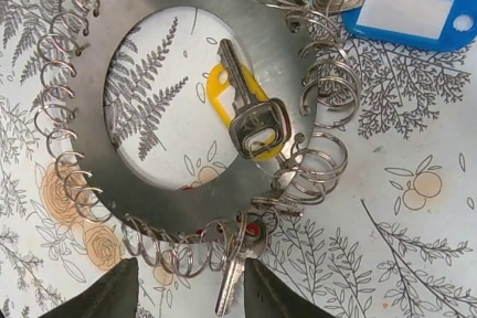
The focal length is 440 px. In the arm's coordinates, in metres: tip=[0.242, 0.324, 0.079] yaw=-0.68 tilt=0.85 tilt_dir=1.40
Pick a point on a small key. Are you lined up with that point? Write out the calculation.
Small key: pixel (253, 246)
Going straight down, the gripper lands at: (255, 235)
Gap right in the image ≈ -0.002 m
Gap up in the image ≈ -0.007 m
Image right, in the arm's axes = (cos(yaw), sin(yaw)) = (cos(-0.68), sin(-0.68)) = (0.778, -0.629)
Image up, in the arm's axes = (-sin(yaw), cos(yaw)) = (0.629, 0.778)
Move = gap right · image right + gap up · image up = -0.002 · (0.778, -0.629) + (-0.007) · (0.629, 0.778) = (-0.006, -0.004) m
New position = tip + move = (0.242, 0.324) + (-0.006, -0.004) = (0.236, 0.320) m
Distance to move = √((-0.006)² + (-0.004)²) = 0.007 m
Lined up (within 0.02 m)? 0.007 < 0.02, so yes
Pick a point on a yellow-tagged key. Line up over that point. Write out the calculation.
Yellow-tagged key: pixel (216, 88)
Going straight down, the gripper lands at: (255, 235)
Gap right in the image ≈ -0.017 m
Gap up in the image ≈ 0.066 m
Image right, in the arm's axes = (cos(yaw), sin(yaw)) = (cos(-0.68), sin(-0.68)) = (0.778, -0.629)
Image up, in the arm's axes = (-sin(yaw), cos(yaw)) = (0.629, 0.778)
Move = gap right · image right + gap up · image up = -0.017 · (0.778, -0.629) + 0.066 · (0.629, 0.778) = (0.028, 0.062) m
New position = tip + move = (0.242, 0.324) + (0.028, 0.062) = (0.270, 0.386) m
Distance to move = √(0.028² + 0.062²) = 0.068 m
Lined up already (within 0.02 m)? 0.068 ≥ 0.02, so no
